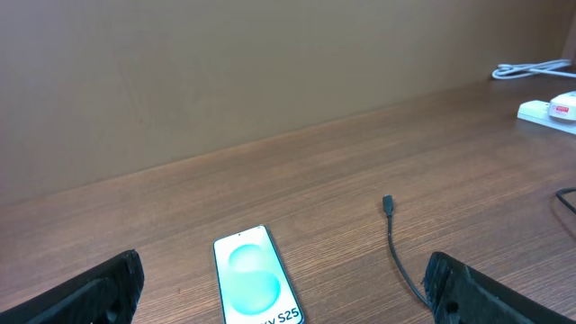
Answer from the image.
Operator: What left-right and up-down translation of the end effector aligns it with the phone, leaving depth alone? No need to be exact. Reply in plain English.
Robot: 31 mm to the left and 170 mm down, roughly.
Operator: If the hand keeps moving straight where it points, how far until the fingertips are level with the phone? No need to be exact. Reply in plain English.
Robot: Around 131 mm forward.
